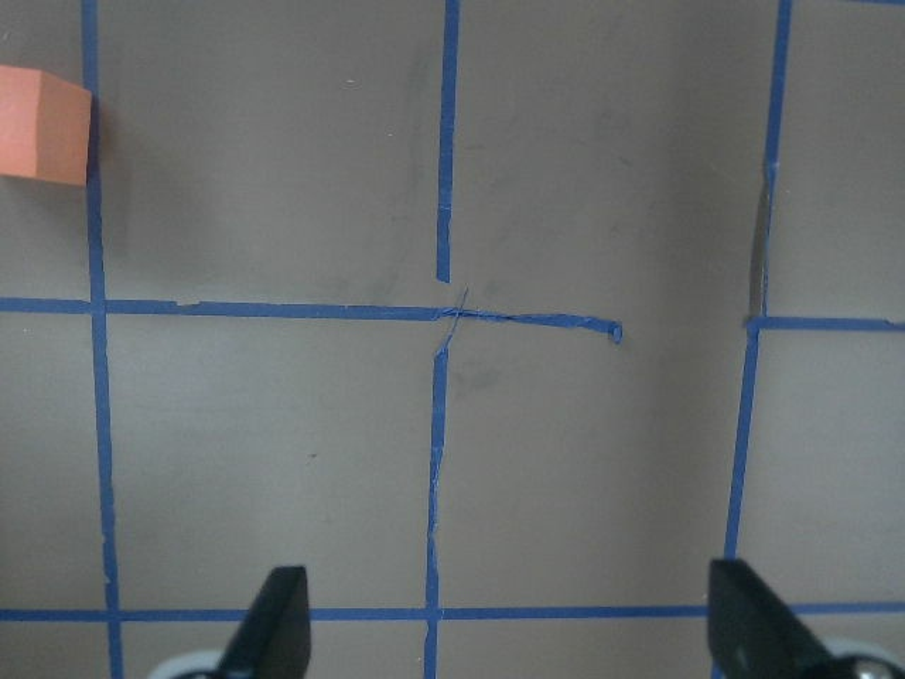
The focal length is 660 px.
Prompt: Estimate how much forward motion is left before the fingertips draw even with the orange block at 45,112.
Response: ~25.1 centimetres

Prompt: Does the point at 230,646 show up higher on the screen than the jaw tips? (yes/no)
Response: No

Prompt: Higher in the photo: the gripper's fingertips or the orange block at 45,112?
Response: The orange block at 45,112

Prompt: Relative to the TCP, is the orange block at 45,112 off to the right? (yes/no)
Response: No

